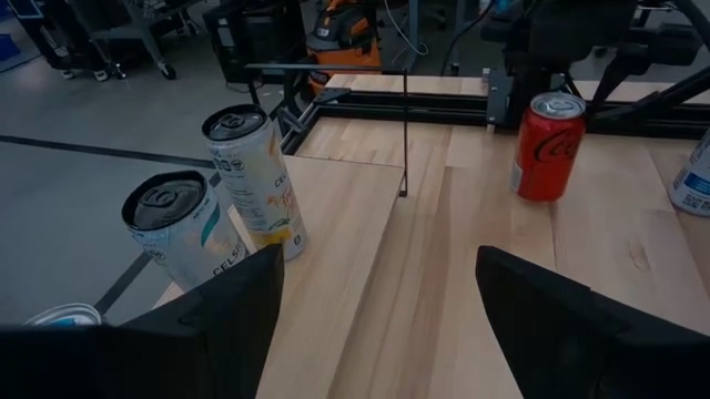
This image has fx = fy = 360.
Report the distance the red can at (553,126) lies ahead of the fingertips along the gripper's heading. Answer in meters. ~0.287 meters
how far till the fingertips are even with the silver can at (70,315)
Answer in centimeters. ~6.6 centimeters
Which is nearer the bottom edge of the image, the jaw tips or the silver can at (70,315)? the silver can at (70,315)
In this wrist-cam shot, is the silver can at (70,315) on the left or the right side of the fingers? left
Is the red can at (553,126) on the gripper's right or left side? right
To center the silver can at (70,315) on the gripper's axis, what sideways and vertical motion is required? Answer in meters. left 0.169 meters and down 0.070 meters
